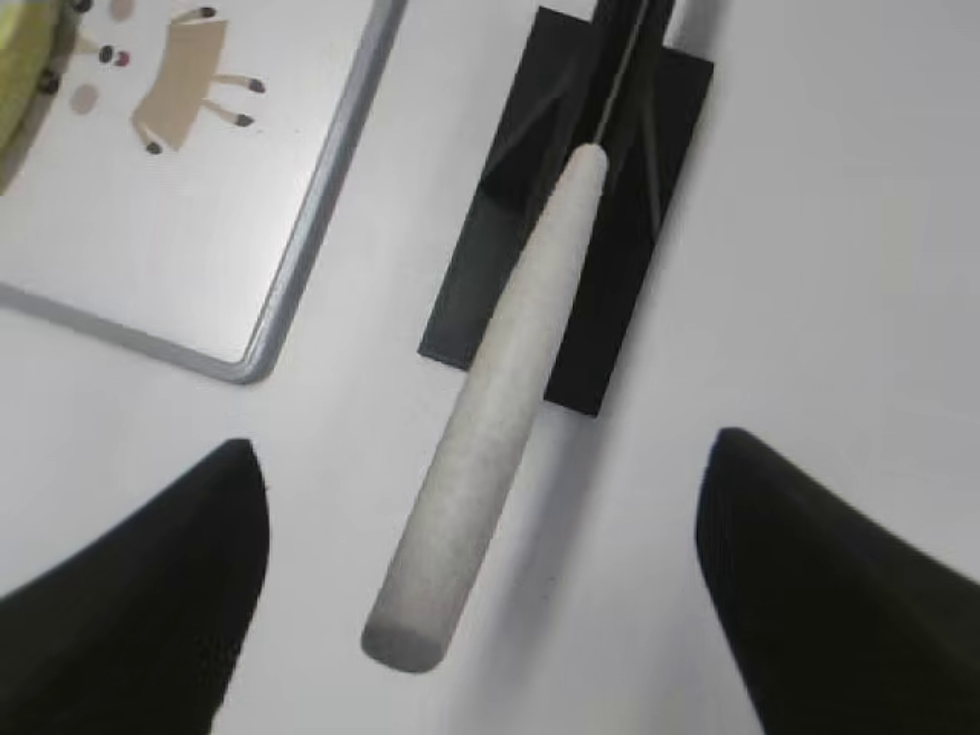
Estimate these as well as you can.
How about the handle, does it exceed 0.7 cm across?
a. Yes
b. No
-> a
Compute the real length of the handle.
a. 12.5 cm
b. 7.4 cm
-> a
